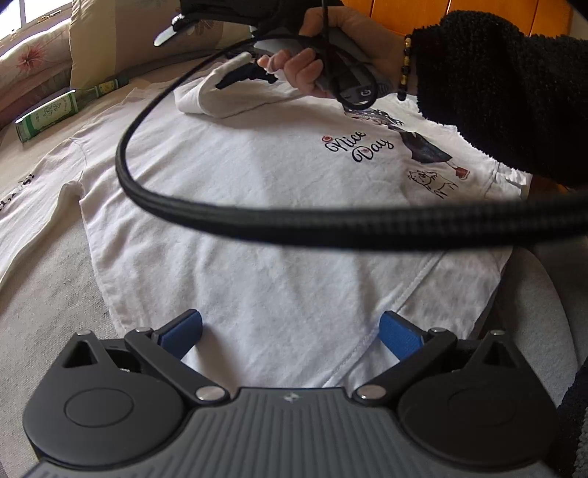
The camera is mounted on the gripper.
### Estimate the camera's range to pixel (364,372). [centimetres] Just the number.
13.5

### I need the actual distance from pixel (190,385) to pixel (364,372), not the on-screen one. [centimetres] Just the number.
10.2

### Is it the case that pixel (194,154) is closer to the camera than pixel (173,94)? Reply YES or NO.
YES

### Need the farther of pixel (262,47) and pixel (310,259) from the camera.
pixel (262,47)

